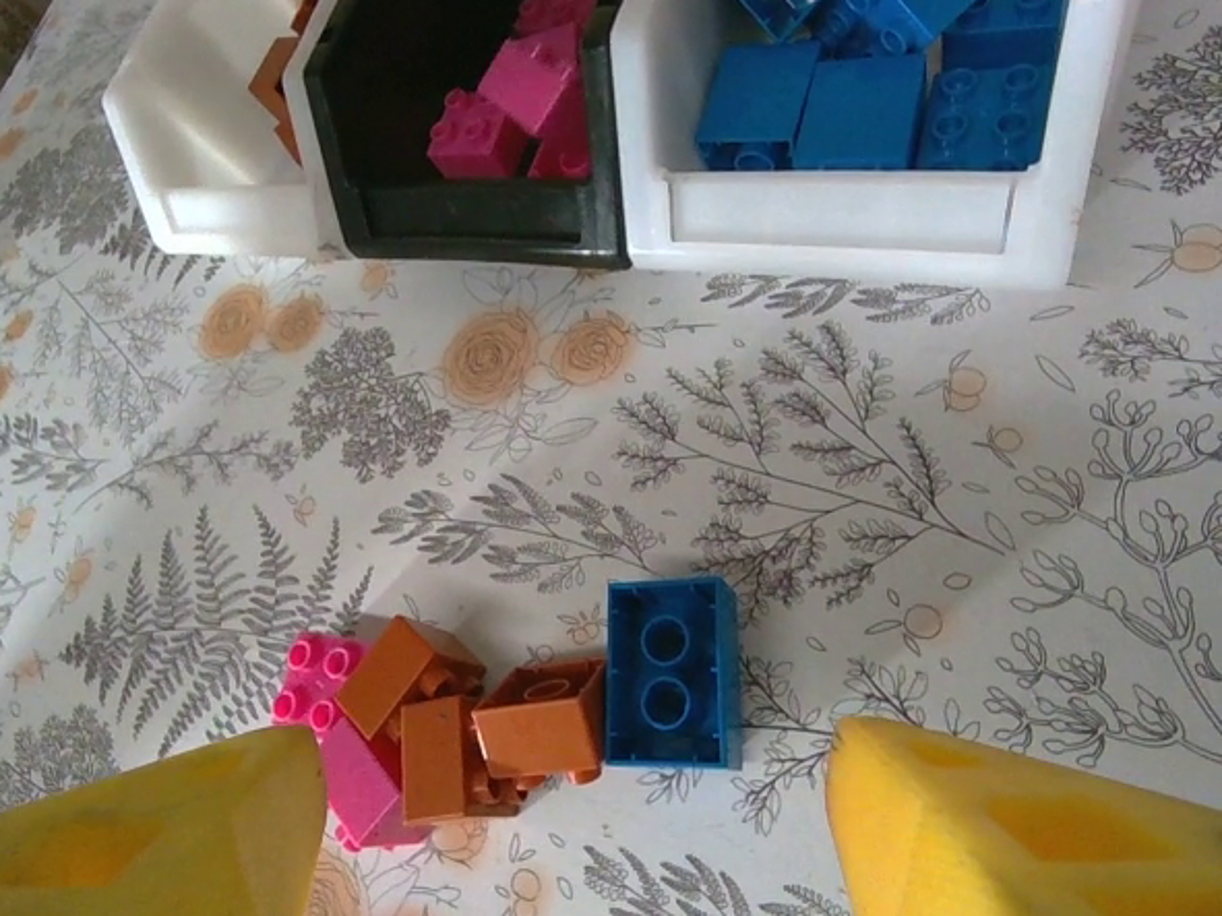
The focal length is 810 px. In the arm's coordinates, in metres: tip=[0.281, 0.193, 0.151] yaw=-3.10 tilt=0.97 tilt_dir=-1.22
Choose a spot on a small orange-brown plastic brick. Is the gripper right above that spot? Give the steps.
Small orange-brown plastic brick: pixel (540, 724)
Going straight down, the gripper lands at: (796, 810)
Gap right in the image ≈ -0.055 m
Gap up in the image ≈ 0.021 m
Image right, in the arm's axes = (cos(yaw), sin(yaw)) = (cos(-3.10), sin(-3.10)) = (-0.999, -0.042)
Image up, in the arm's axes = (-sin(yaw), cos(yaw)) = (0.042, -0.999)
Move = gap right × image right + gap up × image up = -0.055 × (-0.999, -0.042) + 0.021 × (0.042, -0.999) = (0.056, -0.019) m
Goal = tip + move = (0.281, 0.193) + (0.056, -0.019) = (0.337, 0.174) m
Distance to move = √(0.056² + (-0.019)²) = 0.059 m
Lined up (within 0.02 m)? 0.059 ≥ 0.02, so no
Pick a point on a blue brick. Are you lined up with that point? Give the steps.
Blue brick: pixel (673, 642)
Going straight down, the gripper lands at: (796, 810)
Gap right in the image ≈ -0.023 m
Gap up in the image ≈ 0.042 m
Image right, in the arm's axes = (cos(yaw), sin(yaw)) = (cos(-3.10), sin(-3.10)) = (-0.999, -0.042)
Image up, in the arm's axes = (-sin(yaw), cos(yaw)) = (0.042, -0.999)
Move = gap right × image right + gap up × image up = -0.023 × (-0.999, -0.042) + 0.042 × (0.042, -0.999) = (0.025, -0.041) m
Goal = tip + move = (0.281, 0.193) + (0.025, -0.041) = (0.306, 0.152) m
Distance to move = √(0.025² + (-0.041)²) = 0.048 m
Lined up (within 0.02 m)? 0.048 ≥ 0.02, so no
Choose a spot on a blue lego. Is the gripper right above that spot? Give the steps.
Blue lego: pixel (759, 83)
Going straight down, the gripper lands at: (796, 810)
Gap right in the image ≈ 0.027 m (as if seen from straight overhead; perspective puts the point's pixel left of the landing spot)
Gap up in the image ≈ 0.207 m
Image right, in the arm's axes = (cos(yaw), sin(yaw)) = (cos(-3.10), sin(-3.10)) = (-0.999, -0.042)
Image up, in the arm's axes = (-sin(yaw), cos(yaw)) = (0.042, -0.999)
Move = gap right × image right + gap up × image up = 0.027 × (-0.999, -0.042) + 0.207 × (0.042, -0.999) = (-0.018, -0.208) m
Goal = tip + move = (0.281, 0.193) + (-0.018, -0.208) = (0.263, -0.015) m
Distance to move = √((-0.018)² + (-0.208)²) = 0.209 m
Lined up (within 0.02 m)? 0.209 ≥ 0.02, so no
